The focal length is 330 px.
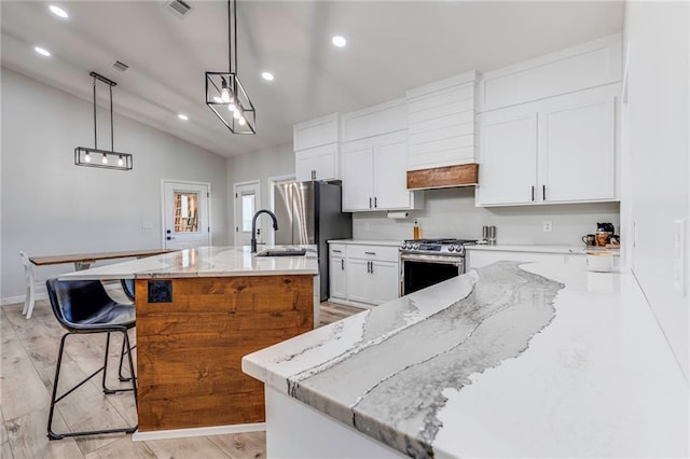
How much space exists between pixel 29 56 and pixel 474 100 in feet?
18.4

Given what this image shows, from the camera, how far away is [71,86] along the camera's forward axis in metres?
5.02

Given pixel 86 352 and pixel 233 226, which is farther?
pixel 233 226

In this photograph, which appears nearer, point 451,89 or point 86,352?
point 86,352

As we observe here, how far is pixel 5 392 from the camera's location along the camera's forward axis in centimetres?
228

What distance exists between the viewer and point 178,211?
662 cm

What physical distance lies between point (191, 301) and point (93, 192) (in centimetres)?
517

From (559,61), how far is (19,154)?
687 cm

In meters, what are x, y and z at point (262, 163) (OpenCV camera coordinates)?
(-1.63, -1.31, 6.53)

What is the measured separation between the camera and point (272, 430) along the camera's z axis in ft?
2.05

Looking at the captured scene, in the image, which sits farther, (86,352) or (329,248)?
(329,248)

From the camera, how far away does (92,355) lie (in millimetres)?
2906

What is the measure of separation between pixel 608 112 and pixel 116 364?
14.9 feet

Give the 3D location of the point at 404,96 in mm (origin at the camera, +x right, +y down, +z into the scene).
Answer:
(714, -1589, 3945)

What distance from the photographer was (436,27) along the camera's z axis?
2.83m

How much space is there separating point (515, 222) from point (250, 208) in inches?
200

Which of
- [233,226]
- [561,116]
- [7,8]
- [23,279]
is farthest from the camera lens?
[233,226]

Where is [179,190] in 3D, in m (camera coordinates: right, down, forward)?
(-3.31, -0.79, 6.61)

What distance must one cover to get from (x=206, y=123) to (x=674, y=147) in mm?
6097

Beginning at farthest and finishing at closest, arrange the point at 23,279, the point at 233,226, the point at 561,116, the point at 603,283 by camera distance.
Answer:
the point at 233,226, the point at 23,279, the point at 561,116, the point at 603,283

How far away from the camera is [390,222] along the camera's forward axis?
4.54 m

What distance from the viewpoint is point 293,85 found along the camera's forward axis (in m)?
4.08

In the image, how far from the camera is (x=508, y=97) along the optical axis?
322cm
